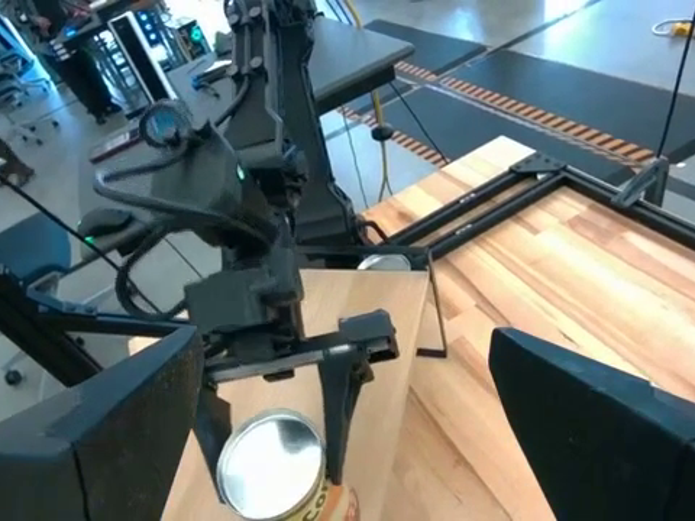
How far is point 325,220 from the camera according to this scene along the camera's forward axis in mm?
607

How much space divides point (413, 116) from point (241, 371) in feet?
8.546

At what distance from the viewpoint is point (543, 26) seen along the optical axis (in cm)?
328.9

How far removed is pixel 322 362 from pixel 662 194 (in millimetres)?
643

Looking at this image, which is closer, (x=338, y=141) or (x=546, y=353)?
(x=546, y=353)

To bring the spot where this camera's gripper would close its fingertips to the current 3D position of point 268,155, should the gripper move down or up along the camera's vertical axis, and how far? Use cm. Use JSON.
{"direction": "up", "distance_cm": 10.0}

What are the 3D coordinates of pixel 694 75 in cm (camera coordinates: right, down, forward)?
(165.6, -88.5, 237.9)

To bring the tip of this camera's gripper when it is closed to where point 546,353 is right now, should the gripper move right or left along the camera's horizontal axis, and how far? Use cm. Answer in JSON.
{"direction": "right", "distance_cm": 3.6}

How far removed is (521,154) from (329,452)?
28.19 inches

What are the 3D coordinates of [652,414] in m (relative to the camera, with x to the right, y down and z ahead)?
(0.043, 0.022, 0.069)

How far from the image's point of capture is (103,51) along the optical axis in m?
3.722

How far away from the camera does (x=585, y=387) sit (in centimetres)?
8.0

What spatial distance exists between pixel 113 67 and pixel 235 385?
4150 mm

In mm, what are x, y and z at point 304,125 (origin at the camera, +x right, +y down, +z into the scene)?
(-53, -164, 567)

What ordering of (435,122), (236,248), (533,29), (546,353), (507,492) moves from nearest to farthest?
(546,353) < (236,248) < (507,492) < (435,122) < (533,29)

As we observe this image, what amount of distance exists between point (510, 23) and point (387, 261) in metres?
3.597

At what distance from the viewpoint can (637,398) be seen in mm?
74

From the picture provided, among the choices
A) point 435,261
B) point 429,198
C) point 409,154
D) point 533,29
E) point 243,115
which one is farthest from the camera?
point 533,29

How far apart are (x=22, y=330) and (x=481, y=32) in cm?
374.8

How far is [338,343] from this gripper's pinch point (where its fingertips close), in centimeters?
19.7

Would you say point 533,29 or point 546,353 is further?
point 533,29

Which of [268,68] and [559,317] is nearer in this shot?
[268,68]

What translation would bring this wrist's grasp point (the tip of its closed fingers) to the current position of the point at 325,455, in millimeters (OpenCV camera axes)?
(-15, 92, 158)

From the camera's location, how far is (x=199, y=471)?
0.402 m

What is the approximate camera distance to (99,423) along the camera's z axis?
0.199 feet

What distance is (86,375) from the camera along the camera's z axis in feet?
1.728

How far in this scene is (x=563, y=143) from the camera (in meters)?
2.260
